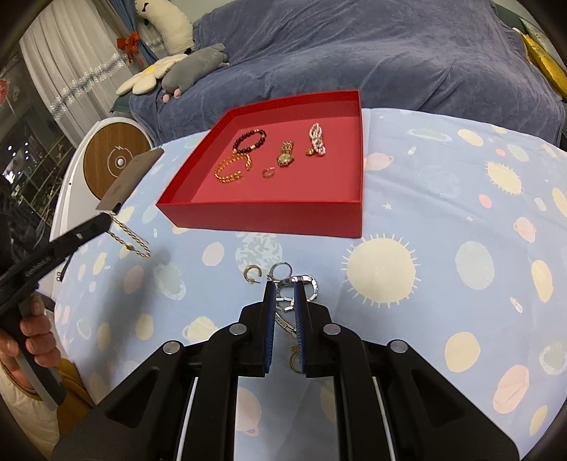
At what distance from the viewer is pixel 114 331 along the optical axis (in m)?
0.206

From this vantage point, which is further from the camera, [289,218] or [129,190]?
[129,190]

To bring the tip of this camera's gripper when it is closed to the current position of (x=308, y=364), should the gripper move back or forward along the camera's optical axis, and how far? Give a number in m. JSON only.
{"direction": "back", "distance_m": 0.065}

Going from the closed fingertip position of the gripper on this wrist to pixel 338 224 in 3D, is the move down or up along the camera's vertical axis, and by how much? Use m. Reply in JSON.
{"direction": "up", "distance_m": 0.042}

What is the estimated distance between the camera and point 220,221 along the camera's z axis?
229 millimetres

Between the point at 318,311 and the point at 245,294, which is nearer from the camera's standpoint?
the point at 318,311

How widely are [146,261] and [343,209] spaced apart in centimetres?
26.3

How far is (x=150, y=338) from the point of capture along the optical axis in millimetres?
190

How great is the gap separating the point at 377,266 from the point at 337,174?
0.403 ft

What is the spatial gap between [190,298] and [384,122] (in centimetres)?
35.2

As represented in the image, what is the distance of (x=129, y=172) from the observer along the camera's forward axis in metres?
0.457

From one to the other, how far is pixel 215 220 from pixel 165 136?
3.610ft

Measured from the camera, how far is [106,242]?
1.096ft

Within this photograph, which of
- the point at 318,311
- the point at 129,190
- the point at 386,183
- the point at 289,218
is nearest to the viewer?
the point at 318,311

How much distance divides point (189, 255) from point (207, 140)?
19.0cm

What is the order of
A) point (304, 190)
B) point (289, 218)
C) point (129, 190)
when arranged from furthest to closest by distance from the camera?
1. point (129, 190)
2. point (304, 190)
3. point (289, 218)

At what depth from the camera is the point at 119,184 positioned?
1.437 feet

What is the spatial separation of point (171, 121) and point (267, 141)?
36.14 inches

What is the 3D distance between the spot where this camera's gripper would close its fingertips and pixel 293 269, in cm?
6.6

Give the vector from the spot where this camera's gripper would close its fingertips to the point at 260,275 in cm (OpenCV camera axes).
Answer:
(-2.3, 0.6, 7.1)

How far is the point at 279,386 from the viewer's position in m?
0.137

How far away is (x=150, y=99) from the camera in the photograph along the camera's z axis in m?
0.899

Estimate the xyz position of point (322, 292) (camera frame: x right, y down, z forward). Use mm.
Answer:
(32, 51, 175)

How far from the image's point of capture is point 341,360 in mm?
61

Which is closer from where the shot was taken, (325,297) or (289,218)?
(325,297)

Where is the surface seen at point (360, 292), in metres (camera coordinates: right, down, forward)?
(0.062, 0.050, 0.164)

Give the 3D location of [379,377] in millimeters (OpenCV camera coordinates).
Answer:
(35, 54, 61)
